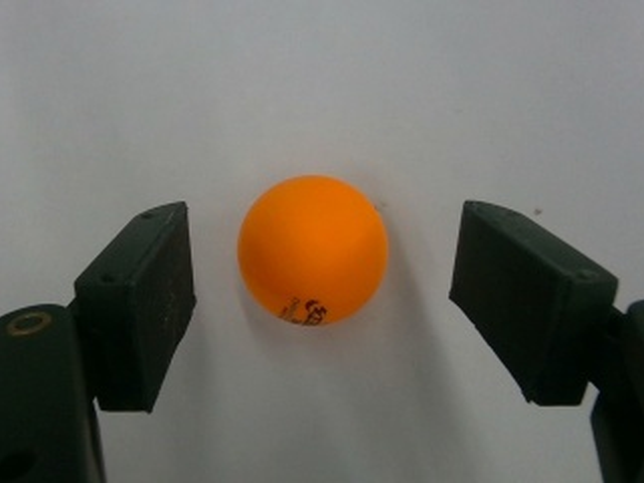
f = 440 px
- how far away is the ball from the camera in this shot
- Around 10.3 centimeters.
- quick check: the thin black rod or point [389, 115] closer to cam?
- I can't tell, because I don't see any thin black rod.
- Can you tell how far point [153, 127] is from the camera?
- Around 14.3 centimeters.
